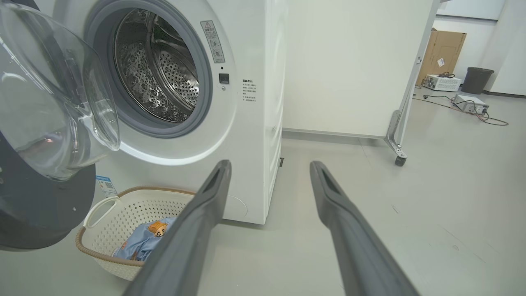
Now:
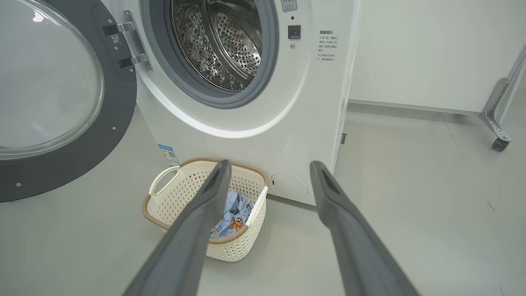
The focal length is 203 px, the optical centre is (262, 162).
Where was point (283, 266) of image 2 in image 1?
[227, 284]
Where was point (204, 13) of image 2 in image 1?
[148, 50]
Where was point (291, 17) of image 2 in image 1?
[221, 67]
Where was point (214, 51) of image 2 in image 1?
[157, 84]
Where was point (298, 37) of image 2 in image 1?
[227, 82]
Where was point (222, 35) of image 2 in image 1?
[166, 70]
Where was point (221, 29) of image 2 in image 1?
[164, 65]
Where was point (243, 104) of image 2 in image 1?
[183, 134]
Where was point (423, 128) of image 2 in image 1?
[345, 151]
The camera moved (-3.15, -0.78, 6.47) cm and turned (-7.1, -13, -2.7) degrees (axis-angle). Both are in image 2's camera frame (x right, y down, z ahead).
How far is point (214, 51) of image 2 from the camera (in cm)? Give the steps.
In image 1: (157, 84)
Lens distortion: small
Without the rotation = (157, 84) rotated by (7.1, 13, 2.7) degrees = (210, 58)
Parallax in y = 58 − 51 = 7 px, too small to triangulate
Depth ≈ 71.3 cm
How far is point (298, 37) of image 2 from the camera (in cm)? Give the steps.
In image 1: (227, 82)
Lens distortion: small
Without the rotation = (227, 82) rotated by (7.1, 13, 2.7) degrees = (277, 52)
Parallax in x = 277 − 298 = -21 px
Pixels from centre = 277 − 262 = 15 px
Depth = (focal length × move right − pixels from centre × move ahead) ÷ parallax = (203 × (-3.15) − 15 × 6.47) ÷ (-21) = (-639.45 − 97.05) ÷ (-21) = -736.5 ÷ (-21) = 35.1 cm
